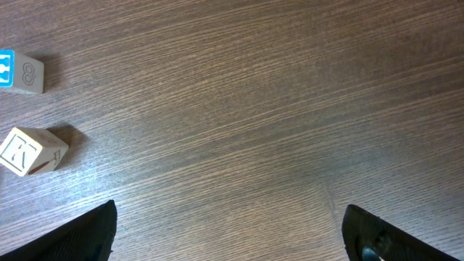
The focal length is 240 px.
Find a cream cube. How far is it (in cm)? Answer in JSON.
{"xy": [32, 149], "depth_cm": 18.5}
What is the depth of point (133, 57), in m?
0.220
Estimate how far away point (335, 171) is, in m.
0.210
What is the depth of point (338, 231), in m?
0.206
